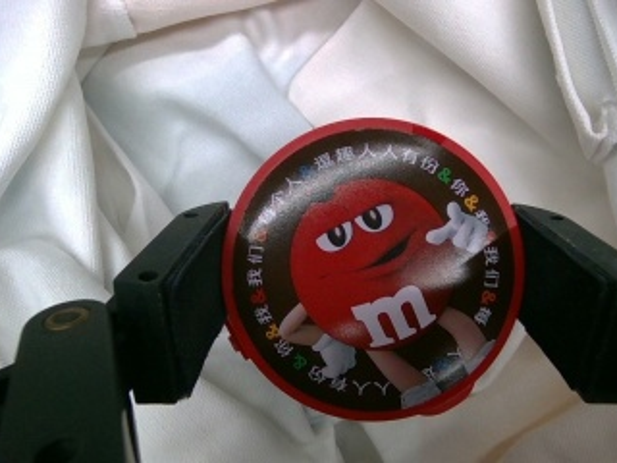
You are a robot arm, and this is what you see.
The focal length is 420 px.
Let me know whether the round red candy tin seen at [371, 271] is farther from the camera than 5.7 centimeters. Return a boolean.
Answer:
true
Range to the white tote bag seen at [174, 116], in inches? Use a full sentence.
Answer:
The camera sees the white tote bag seen at [174, 116] at a depth of 7.3 inches.
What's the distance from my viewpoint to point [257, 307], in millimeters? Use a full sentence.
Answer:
The camera is separated from point [257, 307] by 84 millimeters.
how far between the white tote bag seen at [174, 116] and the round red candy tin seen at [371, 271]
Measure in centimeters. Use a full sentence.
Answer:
Measured point to point, the white tote bag seen at [174, 116] and the round red candy tin seen at [371, 271] are 13.9 centimeters apart.
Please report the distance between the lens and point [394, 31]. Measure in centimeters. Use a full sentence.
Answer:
From where the picture was taken, point [394, 31] is about 17.4 centimeters away.
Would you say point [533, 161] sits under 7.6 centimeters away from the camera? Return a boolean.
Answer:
false
